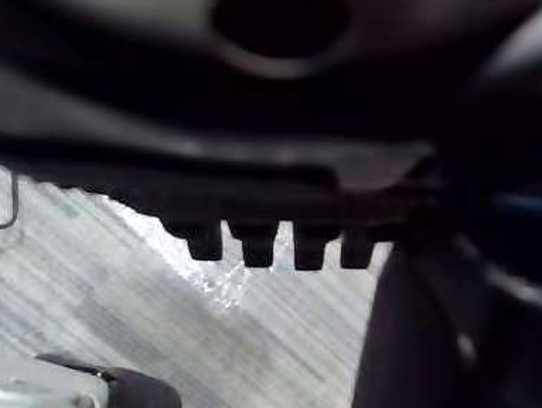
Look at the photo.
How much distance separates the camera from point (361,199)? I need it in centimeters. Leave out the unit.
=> 6.2
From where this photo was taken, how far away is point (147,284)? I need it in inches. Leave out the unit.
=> 24.3
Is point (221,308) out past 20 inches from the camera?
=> Yes
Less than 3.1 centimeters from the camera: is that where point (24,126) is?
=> No
